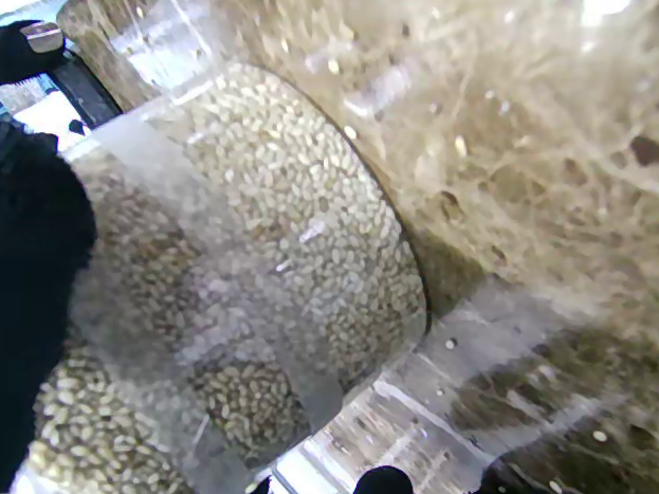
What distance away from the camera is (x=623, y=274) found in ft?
0.248

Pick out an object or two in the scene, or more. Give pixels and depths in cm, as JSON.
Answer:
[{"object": "container", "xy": [242, 278], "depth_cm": 9.7}]

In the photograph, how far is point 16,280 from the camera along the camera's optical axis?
0.068m

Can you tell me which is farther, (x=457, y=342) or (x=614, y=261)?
(x=457, y=342)

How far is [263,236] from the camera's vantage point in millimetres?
99

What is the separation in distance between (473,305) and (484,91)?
0.147 ft

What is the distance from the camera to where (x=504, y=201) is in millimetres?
86

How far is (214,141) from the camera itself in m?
0.102

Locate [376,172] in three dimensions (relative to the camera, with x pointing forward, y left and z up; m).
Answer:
(0.109, -0.009, 0.013)

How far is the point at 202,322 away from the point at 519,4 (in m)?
0.063

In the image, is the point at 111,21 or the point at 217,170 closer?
the point at 217,170

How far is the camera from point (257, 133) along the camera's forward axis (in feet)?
0.342

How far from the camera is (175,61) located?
156 millimetres

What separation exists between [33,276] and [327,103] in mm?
60

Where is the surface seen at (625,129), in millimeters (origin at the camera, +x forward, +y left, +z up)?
(64, -32, 13)

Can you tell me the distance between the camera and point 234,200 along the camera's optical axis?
0.099 metres
